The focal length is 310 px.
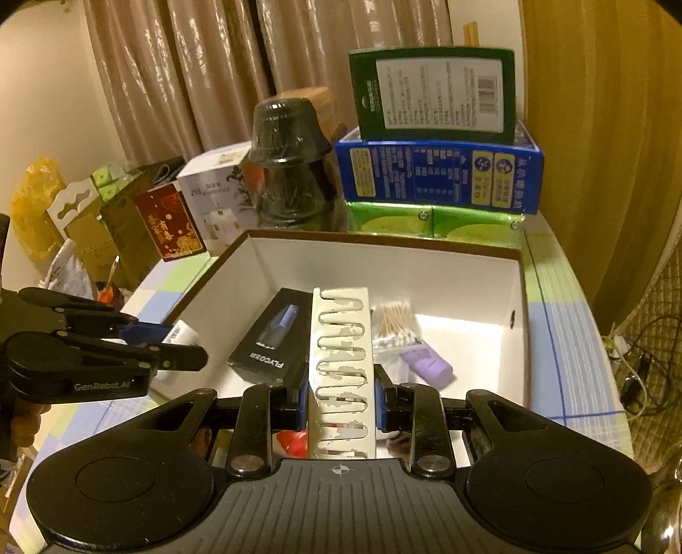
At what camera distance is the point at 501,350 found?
33.7 cm

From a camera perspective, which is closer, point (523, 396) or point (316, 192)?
point (523, 396)

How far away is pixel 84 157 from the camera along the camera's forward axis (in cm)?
134.1

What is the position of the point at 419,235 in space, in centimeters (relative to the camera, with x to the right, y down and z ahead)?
(11.7, -8.7, 45.0)

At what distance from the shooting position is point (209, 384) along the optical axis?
14.56 inches

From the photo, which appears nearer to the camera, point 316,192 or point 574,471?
point 574,471

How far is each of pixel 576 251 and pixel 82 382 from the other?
33.85 inches

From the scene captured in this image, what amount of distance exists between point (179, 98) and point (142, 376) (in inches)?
64.31

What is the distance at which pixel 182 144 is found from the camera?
1.39 m

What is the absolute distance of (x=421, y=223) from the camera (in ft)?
1.43

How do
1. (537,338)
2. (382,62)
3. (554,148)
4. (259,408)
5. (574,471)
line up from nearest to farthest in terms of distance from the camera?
(574,471) < (259,408) < (382,62) < (537,338) < (554,148)

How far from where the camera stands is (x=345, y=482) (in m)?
0.05

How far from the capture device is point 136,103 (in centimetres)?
131.7

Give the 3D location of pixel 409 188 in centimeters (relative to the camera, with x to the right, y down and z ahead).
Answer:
(9.6, -14.7, 41.3)

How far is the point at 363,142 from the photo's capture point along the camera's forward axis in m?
0.39

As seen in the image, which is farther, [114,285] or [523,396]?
[114,285]

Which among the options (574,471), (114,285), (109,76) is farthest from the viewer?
(109,76)

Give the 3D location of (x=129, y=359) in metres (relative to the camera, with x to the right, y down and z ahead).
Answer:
(-0.118, 0.036, 0.150)

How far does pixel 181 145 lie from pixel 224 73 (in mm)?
458

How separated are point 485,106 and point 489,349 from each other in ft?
0.96

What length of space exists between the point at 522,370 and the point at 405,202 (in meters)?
0.29

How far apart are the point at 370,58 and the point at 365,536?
16.64 inches

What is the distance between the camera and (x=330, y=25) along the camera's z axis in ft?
3.22
